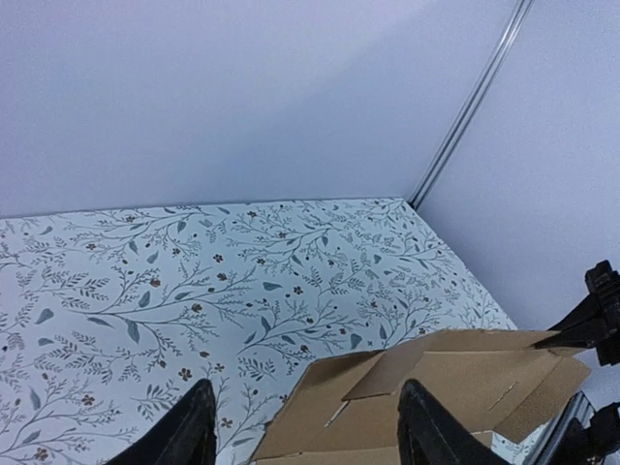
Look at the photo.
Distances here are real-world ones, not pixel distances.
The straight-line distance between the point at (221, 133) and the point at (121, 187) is 20 cm.
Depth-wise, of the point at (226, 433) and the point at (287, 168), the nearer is the point at (226, 433).
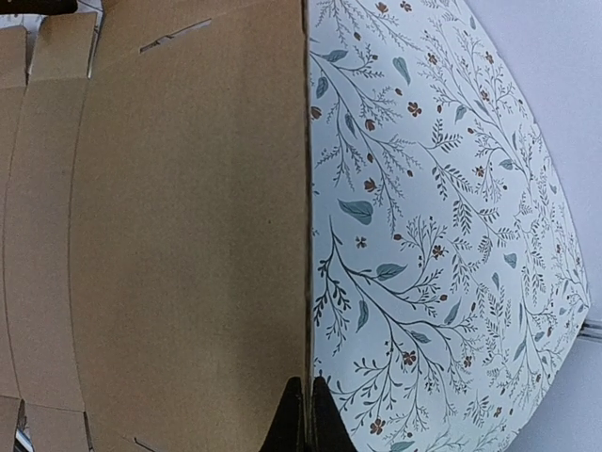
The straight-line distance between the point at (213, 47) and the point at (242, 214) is 9 cm.
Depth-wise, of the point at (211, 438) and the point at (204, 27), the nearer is the point at (211, 438).
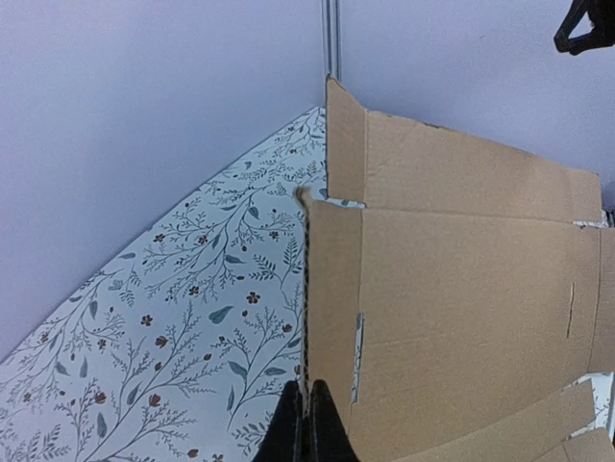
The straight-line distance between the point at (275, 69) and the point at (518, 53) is 48 cm.
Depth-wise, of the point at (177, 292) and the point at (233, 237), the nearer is the point at (177, 292).
